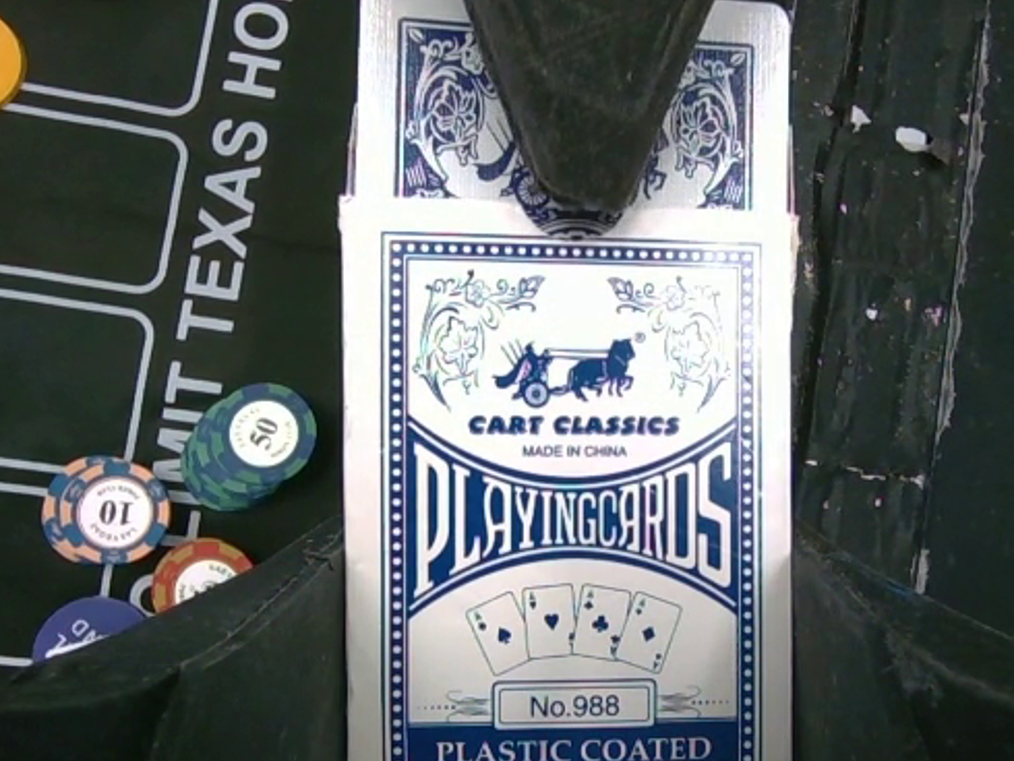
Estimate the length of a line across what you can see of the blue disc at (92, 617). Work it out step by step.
Physical span ≈ 4.0 cm
Opposite edges: (33, 641), (129, 604)
Apparent span = √((129 - 33)² + (641 - 604)²) = 103 px
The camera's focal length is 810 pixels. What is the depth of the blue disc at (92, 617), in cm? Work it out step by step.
Distance = focal length · physical span / apparent span = 810 · 4.0 / 103 = 31.5 cm
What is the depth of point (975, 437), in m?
0.388
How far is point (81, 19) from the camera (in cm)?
34.3
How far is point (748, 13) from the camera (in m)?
0.118
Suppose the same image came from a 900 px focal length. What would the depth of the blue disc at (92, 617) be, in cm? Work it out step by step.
Distance = focal length · physical span / apparent span = 900 · 4.0 / 103 = 35.0 cm
